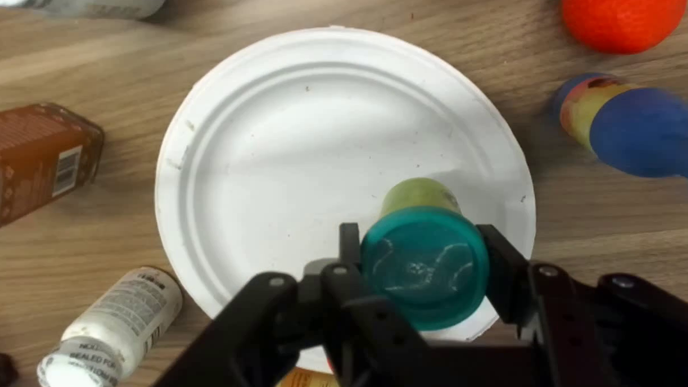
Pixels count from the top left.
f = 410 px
### distance from the spot at (141, 213) to the green cup near (423, 270)?
20.4cm

### distance from the spot at (431, 72) to the spot at (516, 49)?
4.8cm

### distance from the spot at (190, 272) to the spot at (274, 170)?
8.5cm

